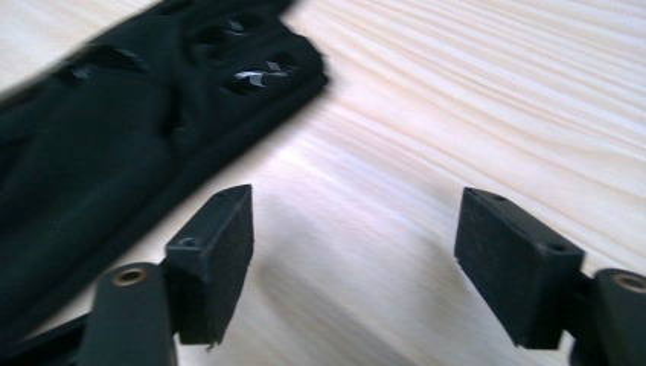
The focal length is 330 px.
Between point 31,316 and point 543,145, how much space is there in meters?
0.194

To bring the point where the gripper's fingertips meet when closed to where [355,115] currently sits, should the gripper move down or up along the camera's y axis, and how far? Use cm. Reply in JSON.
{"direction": "up", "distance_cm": 3.5}

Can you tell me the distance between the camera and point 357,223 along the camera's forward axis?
12.0 cm

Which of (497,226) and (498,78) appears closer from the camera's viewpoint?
(497,226)

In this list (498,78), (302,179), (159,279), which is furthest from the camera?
(498,78)

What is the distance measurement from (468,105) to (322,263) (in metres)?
0.093

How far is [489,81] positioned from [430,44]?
0.110ft

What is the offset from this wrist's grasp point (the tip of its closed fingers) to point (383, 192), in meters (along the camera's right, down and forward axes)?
(0.014, -0.003, 0.013)

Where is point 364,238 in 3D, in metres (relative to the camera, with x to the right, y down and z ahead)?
(0.015, 0.020, 0.117)

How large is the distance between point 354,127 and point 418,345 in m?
0.084

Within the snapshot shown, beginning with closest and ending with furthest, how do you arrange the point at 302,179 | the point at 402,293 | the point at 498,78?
the point at 402,293 → the point at 302,179 → the point at 498,78

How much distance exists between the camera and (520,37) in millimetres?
163

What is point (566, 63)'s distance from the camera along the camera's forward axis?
0.507 ft

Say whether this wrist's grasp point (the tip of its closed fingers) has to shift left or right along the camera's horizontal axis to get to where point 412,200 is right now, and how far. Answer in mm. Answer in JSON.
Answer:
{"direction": "right", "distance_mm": 25}

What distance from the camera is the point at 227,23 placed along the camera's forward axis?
15.8 centimetres

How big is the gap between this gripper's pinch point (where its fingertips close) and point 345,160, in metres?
0.025

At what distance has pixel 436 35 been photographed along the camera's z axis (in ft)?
0.537

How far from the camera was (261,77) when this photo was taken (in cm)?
14.3

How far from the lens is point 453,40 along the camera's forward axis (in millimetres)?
162

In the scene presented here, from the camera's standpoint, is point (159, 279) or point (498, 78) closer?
point (159, 279)

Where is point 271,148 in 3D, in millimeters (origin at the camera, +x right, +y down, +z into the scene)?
(-20, -14, 134)

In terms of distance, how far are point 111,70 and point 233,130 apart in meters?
0.059

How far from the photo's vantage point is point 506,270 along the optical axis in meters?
0.073

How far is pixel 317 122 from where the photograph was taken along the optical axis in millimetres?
140

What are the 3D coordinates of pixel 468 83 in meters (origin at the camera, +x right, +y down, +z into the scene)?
(0.066, -0.045, 0.150)

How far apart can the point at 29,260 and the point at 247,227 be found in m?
0.082

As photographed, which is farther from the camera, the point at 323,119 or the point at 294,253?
the point at 323,119
